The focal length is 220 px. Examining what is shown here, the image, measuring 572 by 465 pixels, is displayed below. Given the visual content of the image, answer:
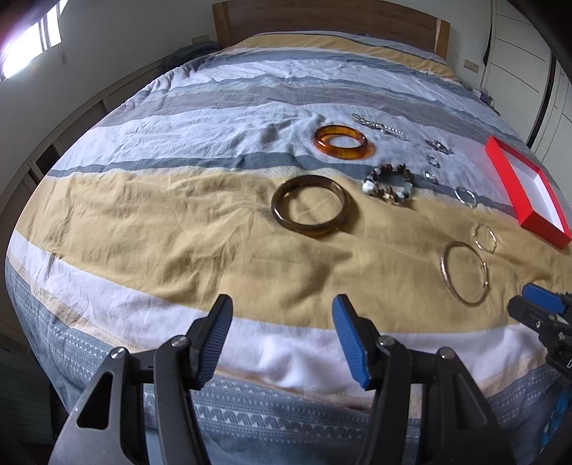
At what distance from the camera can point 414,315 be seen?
14.3cm

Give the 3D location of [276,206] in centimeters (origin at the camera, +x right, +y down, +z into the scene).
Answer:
(-0.6, -3.3, 21.0)

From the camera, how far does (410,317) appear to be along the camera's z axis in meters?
0.14

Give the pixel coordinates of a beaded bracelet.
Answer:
(389, 184)

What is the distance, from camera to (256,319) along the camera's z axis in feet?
0.51

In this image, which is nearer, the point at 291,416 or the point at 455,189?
the point at 291,416

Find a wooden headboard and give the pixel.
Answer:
[321, 18]

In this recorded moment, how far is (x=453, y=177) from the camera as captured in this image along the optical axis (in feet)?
0.78

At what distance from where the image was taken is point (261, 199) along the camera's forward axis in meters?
0.22

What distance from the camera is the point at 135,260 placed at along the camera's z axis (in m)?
0.19

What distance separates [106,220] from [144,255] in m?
0.10

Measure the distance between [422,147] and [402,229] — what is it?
0.20 meters

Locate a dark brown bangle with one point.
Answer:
(310, 204)

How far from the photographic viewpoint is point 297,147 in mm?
266

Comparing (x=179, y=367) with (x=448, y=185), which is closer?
(x=179, y=367)

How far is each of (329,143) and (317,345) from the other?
24.8 cm

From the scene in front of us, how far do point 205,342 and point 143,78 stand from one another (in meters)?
1.91

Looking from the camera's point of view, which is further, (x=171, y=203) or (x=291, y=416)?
(x=171, y=203)

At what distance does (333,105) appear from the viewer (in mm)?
341

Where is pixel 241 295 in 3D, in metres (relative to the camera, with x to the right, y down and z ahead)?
(-0.032, 0.042, 0.166)

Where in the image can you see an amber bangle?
(344, 141)
